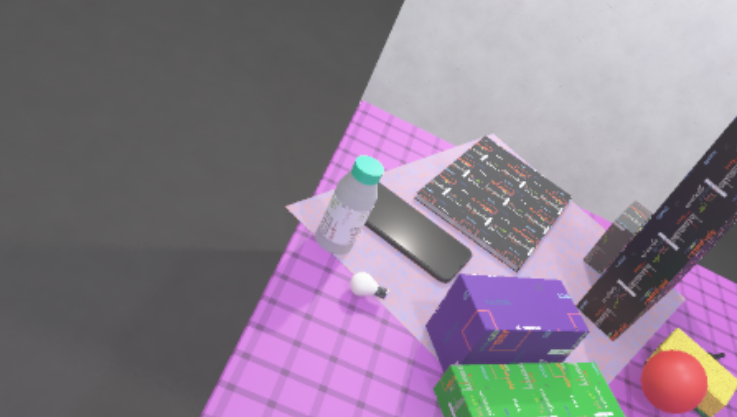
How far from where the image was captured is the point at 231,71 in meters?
2.128

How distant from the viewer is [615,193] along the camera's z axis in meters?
1.381

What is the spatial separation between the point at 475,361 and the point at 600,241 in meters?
0.328

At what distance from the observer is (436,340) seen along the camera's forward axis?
2.325ft

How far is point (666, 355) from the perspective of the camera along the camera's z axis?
0.752 metres

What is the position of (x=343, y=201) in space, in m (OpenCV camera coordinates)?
(-0.024, -0.006, 0.722)

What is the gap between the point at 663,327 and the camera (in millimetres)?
893

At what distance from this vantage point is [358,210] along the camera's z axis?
0.724 metres

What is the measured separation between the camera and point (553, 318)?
2.244 ft

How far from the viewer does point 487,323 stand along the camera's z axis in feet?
2.107

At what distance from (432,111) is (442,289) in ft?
2.128

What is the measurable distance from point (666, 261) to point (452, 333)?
0.866 feet

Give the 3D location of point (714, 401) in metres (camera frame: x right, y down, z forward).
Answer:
(0.389, 0.216, 0.772)

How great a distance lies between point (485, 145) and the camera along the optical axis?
1042 millimetres

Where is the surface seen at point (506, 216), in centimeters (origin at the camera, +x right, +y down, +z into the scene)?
(17.9, 1.0, 92.4)

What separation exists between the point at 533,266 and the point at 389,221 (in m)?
0.197

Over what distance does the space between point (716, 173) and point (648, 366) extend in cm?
21.8
